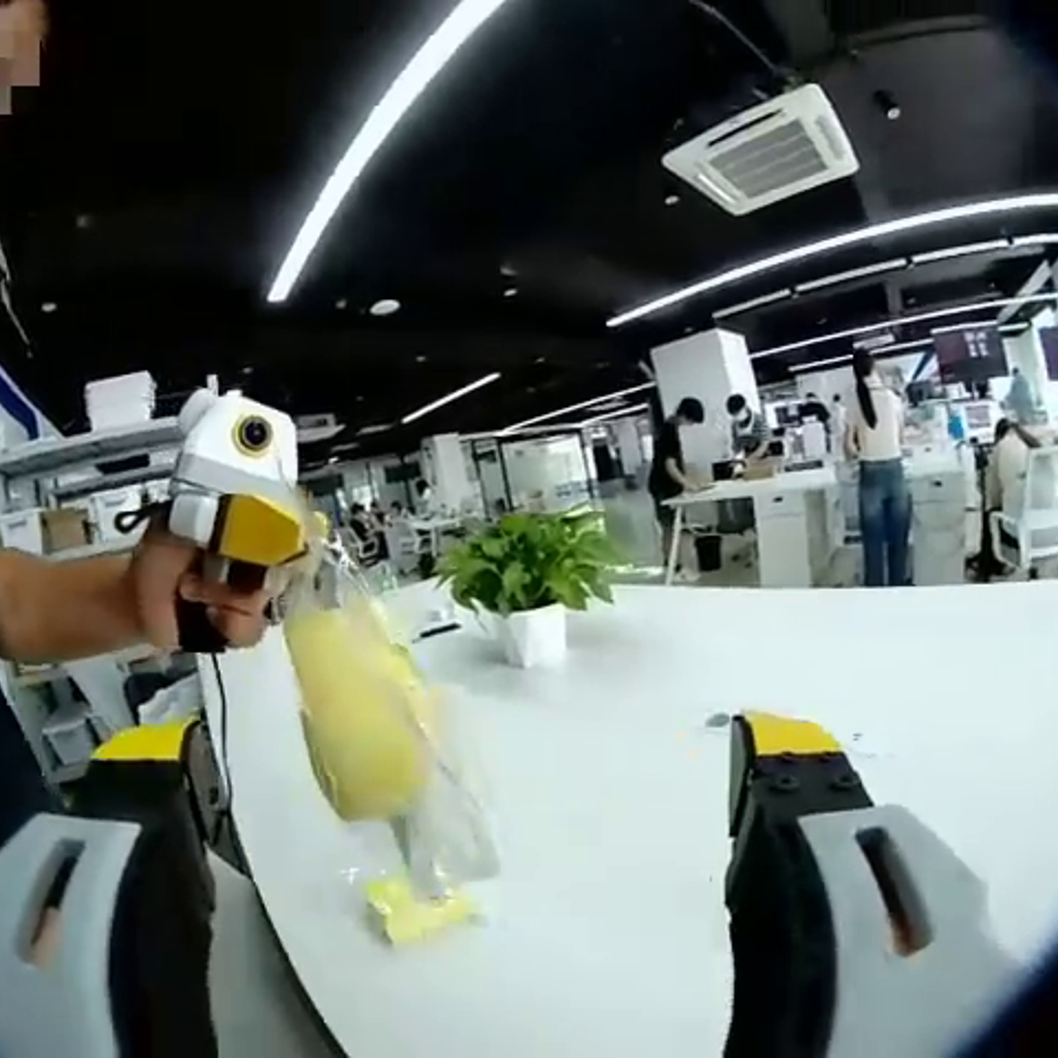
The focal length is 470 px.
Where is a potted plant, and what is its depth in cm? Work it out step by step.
Position in the image: (525, 567)
Endpoints: (495, 613), (600, 519)
Size in pixels = √((600 − 495)² + (613 − 519)²) = 141 px
True size ≈ 28.6 cm
Depth = focal length × true size / size in pixels = 470 × 28.6 / 141 = 95.3 cm
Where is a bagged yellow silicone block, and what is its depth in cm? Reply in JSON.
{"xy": [373, 715], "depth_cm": 11.8}
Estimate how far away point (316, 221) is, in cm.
193.8
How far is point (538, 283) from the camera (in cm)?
341.7
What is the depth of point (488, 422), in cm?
606.5
